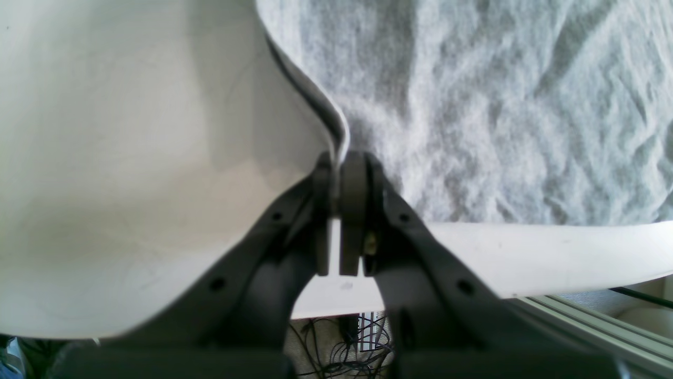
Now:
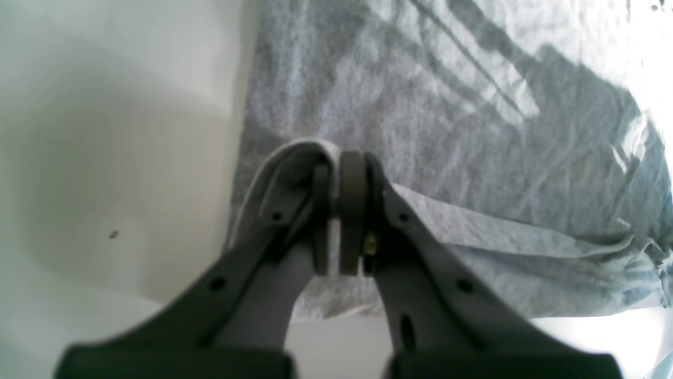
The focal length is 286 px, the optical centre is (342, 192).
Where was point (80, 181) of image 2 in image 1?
out of view
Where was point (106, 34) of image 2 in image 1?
out of view
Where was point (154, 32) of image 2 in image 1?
out of view
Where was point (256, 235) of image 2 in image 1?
on the gripper
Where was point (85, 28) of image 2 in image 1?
out of view
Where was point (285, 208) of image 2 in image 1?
on the gripper
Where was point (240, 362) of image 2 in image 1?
on the gripper
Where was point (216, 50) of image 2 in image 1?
out of view
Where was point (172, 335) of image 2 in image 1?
on the gripper
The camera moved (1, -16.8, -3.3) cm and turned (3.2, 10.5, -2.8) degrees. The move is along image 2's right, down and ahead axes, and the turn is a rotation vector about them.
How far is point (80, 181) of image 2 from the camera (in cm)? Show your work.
Same point in image 1: out of view, so can't triangulate
Depth ≈ 10.5 cm
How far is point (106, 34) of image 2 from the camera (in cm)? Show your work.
Same point in image 1: out of view, so can't triangulate
Depth ≈ 10.6 cm
